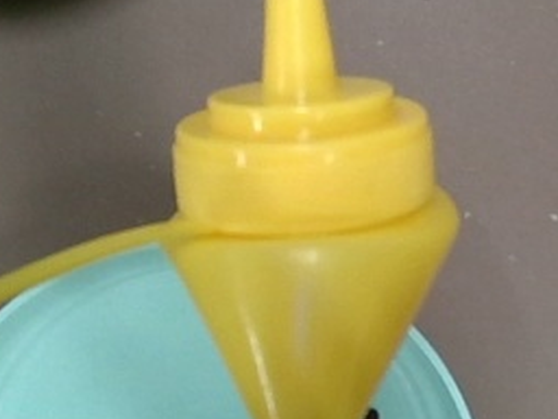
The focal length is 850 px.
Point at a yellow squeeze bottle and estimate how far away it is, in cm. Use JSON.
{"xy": [314, 208], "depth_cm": 11.8}
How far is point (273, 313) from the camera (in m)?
0.118
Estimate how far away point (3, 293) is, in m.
0.285
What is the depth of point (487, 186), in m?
0.315
